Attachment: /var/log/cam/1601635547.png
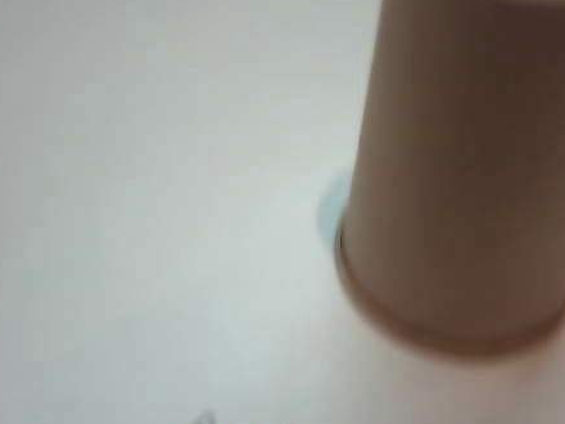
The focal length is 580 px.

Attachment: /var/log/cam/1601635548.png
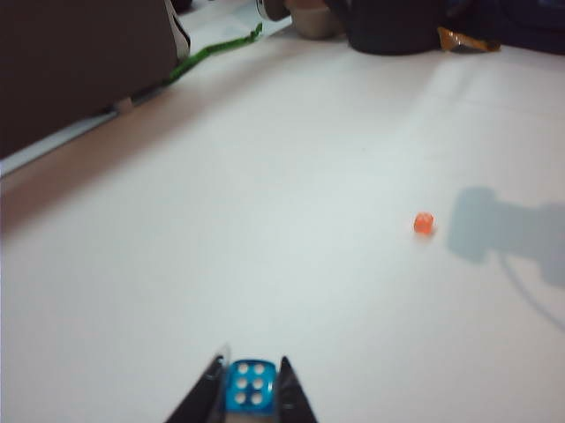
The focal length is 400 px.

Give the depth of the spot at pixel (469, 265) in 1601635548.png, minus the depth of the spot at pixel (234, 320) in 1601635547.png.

11.0 cm.

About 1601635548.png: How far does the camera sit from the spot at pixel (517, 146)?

38.4 cm.

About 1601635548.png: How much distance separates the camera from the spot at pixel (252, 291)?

28.1 cm.

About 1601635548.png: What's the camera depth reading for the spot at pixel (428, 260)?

28.8 cm.

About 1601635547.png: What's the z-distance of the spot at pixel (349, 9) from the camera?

28.5 cm.

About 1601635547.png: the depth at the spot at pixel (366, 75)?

24.8 cm.

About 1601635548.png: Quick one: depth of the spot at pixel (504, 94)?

46.5 cm.

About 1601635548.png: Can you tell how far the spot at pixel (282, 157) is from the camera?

40.7 cm.

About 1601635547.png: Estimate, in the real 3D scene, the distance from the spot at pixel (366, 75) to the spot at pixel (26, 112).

14.0 cm.

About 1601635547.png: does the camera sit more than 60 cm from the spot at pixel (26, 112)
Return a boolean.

False

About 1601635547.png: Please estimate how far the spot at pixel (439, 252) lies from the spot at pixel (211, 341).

7.1 cm.

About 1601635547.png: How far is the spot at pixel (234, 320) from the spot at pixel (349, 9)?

17.9 cm.

